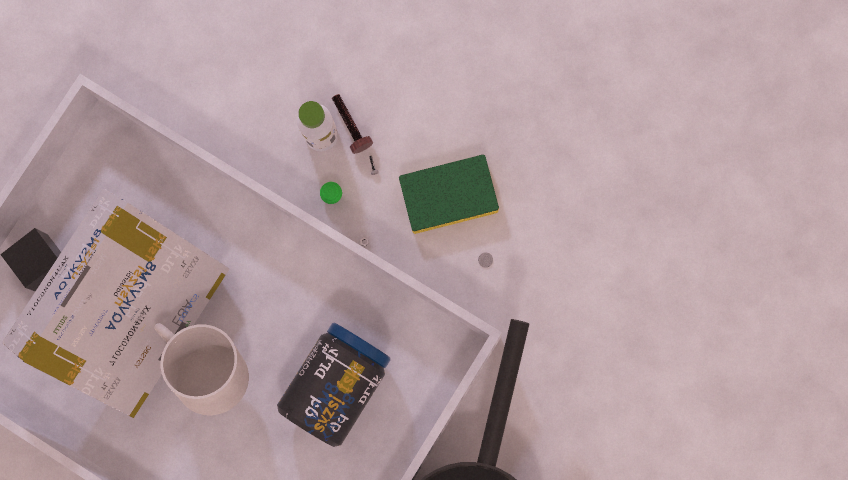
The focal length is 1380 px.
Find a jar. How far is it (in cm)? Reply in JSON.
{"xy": [333, 385], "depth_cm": 158.5}
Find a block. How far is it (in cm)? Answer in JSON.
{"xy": [32, 258], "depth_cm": 165.9}
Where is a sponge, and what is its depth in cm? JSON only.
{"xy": [449, 194], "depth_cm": 168.2}
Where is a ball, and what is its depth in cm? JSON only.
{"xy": [331, 192], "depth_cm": 168.6}
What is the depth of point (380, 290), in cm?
169.0
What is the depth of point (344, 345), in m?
1.595
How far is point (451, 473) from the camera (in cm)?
165.2
